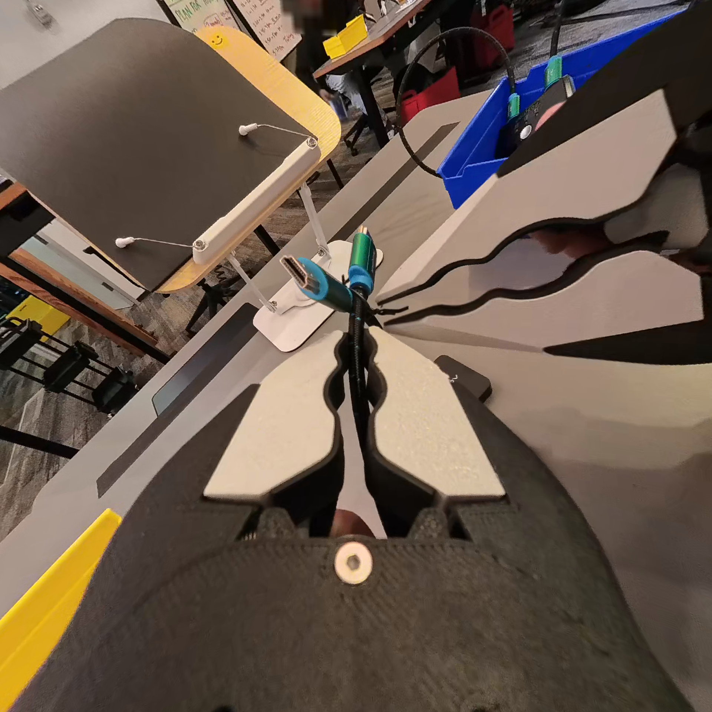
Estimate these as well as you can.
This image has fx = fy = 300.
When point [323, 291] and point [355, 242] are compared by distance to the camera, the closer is point [323, 291].
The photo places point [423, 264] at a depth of 5 inches.
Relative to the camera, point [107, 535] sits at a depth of 10 inches.
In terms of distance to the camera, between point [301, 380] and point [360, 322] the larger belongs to point [360, 322].
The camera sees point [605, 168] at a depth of 3 inches.
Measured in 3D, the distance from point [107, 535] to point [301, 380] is 12 inches.
